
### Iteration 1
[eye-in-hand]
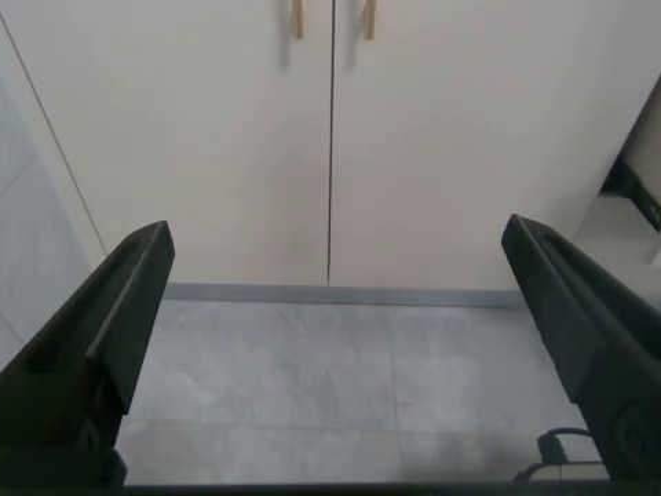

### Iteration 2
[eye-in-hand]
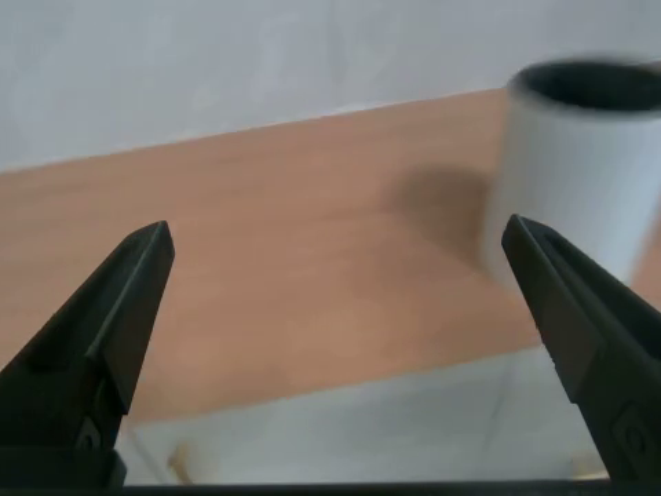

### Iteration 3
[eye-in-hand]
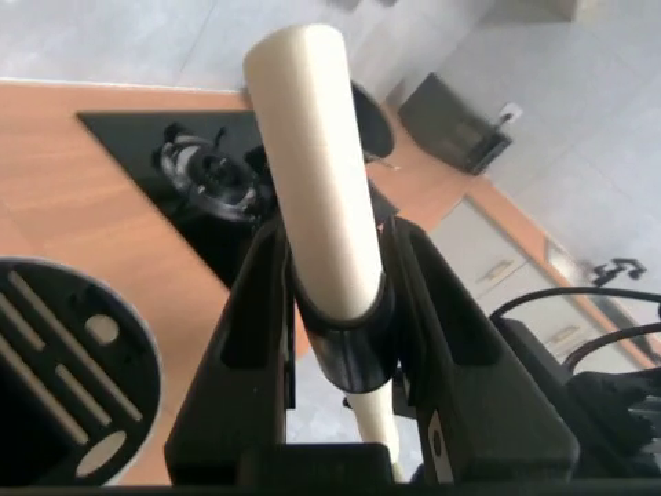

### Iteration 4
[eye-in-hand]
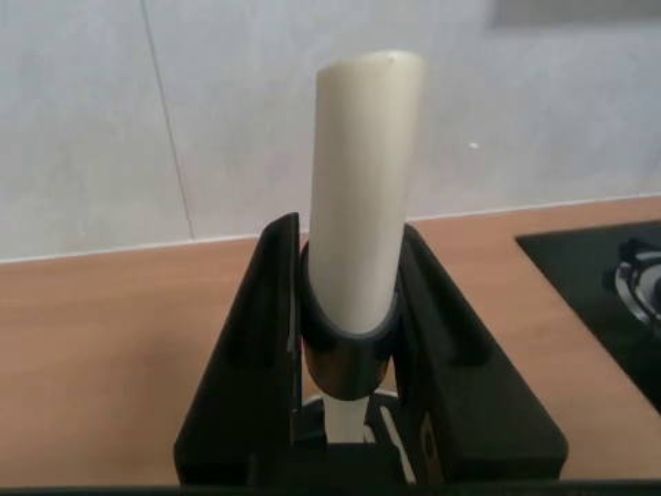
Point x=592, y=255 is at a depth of 67.0 cm.
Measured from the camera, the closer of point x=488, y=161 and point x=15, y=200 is point x=15, y=200.
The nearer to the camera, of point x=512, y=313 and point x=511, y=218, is point x=512, y=313.
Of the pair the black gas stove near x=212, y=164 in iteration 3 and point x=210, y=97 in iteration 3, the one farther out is point x=210, y=97 in iteration 3.
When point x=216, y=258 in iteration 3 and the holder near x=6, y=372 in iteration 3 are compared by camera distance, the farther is point x=216, y=258 in iteration 3.
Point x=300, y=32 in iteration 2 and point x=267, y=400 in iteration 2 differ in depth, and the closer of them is point x=267, y=400 in iteration 2.
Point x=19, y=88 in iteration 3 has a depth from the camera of 60.8 cm.
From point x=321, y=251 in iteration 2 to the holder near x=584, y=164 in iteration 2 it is 28.3 cm.
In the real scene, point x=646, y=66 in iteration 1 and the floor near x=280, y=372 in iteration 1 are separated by 75.8 cm, point to point.
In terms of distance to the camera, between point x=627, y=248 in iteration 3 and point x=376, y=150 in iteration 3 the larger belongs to point x=627, y=248 in iteration 3.
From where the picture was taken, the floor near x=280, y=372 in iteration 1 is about 89.9 cm away.
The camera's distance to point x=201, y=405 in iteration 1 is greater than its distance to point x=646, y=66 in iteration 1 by 27.1 cm.
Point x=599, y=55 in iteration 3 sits 172.9 cm from the camera.
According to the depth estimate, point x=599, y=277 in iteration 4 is 63.4 cm from the camera.
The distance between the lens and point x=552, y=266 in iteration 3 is 172.6 cm.
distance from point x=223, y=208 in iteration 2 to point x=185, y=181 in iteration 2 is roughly 11.5 cm
